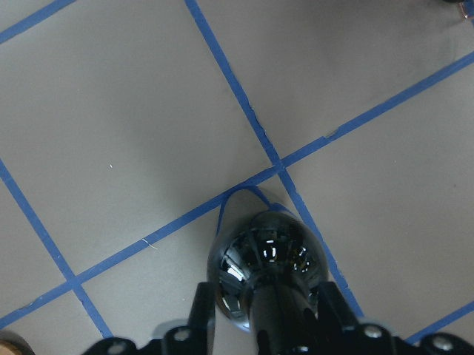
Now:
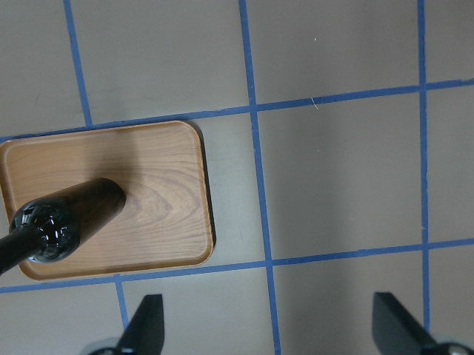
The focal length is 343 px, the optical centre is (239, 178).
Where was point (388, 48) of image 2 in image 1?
[211, 138]
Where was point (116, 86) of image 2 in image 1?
out of view
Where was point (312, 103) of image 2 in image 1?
[147, 244]
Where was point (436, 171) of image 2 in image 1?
[349, 261]
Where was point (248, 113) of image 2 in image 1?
[70, 291]
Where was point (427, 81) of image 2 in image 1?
[282, 157]
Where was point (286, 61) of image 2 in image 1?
[87, 207]
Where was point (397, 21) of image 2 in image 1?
[206, 101]
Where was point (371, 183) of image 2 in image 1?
hidden
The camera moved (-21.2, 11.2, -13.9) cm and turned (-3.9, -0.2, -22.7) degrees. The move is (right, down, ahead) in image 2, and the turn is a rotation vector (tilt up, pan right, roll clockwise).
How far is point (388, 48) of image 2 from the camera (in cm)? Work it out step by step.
Match in image 1: (211, 138)
Lens distortion: small
With the camera's turn undone = (211, 138) rotated by (3.9, 0.2, 22.7) degrees = (234, 107)
Parallax in x = 234 - 388 = -154 px
Pixels from centre = 234 - 239 = -5 px
Depth = (focal length * move right - pixels from centre * move ahead) / parallax = (343 * (-21.2) - (-5) * (-13.9)) / (-154) = (-7271.6 - 69.5) / (-154) = -7341.1 / (-154) = 47.7 cm
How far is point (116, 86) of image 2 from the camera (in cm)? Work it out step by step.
Match in image 1: out of view, so can't triangulate
Estimated depth ≈ 49.5 cm
